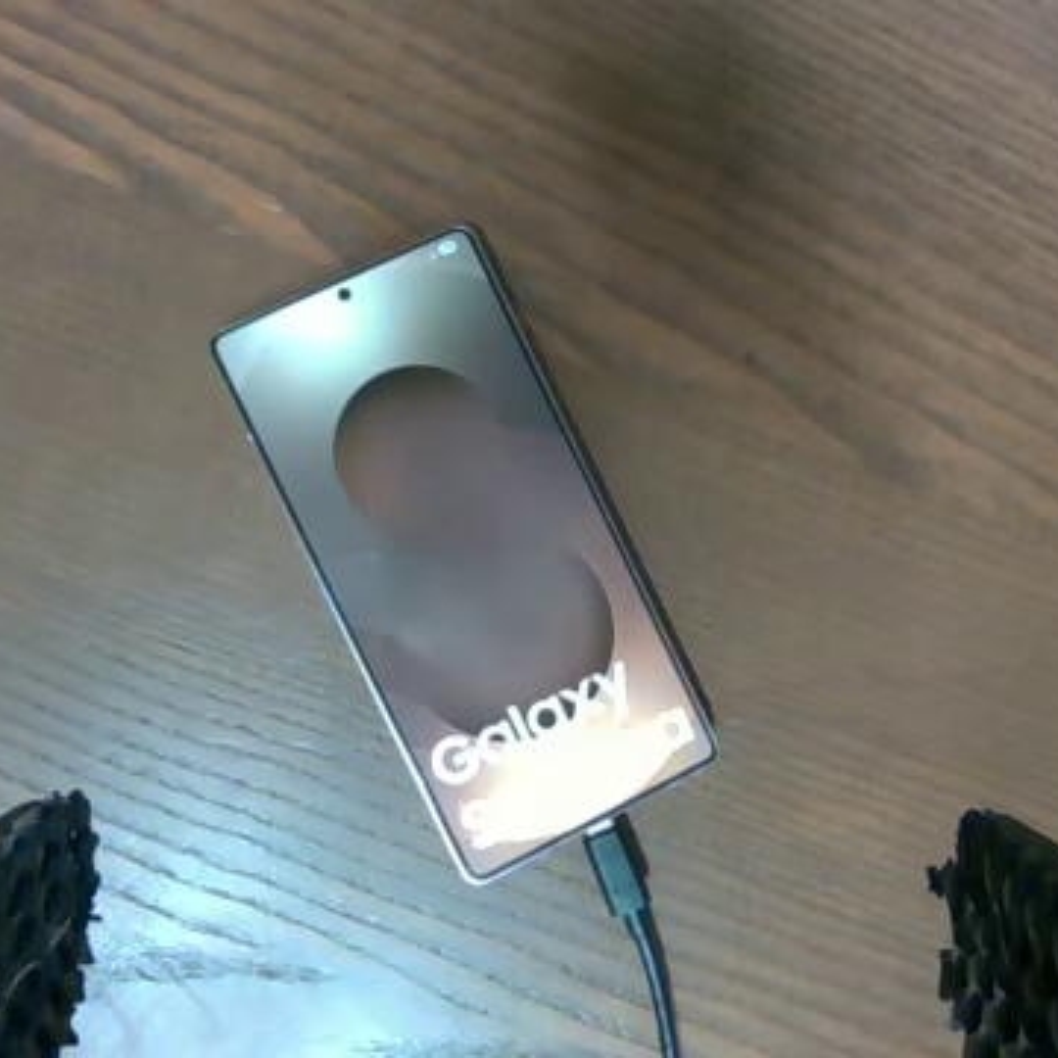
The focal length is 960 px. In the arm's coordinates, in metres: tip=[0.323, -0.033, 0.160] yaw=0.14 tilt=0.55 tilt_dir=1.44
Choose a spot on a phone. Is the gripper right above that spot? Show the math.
Phone: at (462, 545)
Spot straight below the gripper: (440, 698)
Offset right in the image ≈ 0.006 m
Offset up in the image ≈ 0.041 m
Image right, in the arm's axes = (cos(yaw), sin(yaw)) = (cos(0.14), sin(0.14)) = (0.990, 0.140)
Image up, in the arm's axes = (-sin(yaw), cos(yaw)) = (-0.140, 0.990)
Move = offset right × image right + offset up × image up = 0.006 × (0.990, 0.140) + 0.041 × (-0.140, 0.990) = (0.000, 0.041) m
New position = tip + move = (0.323, -0.033) + (0.000, 0.041) = (0.323, 0.008) m
Length of the move = √(0.000² + 0.041²) = 0.041 m
Lined up (within 0.02 m)? 0.041 ≥ 0.02, so no
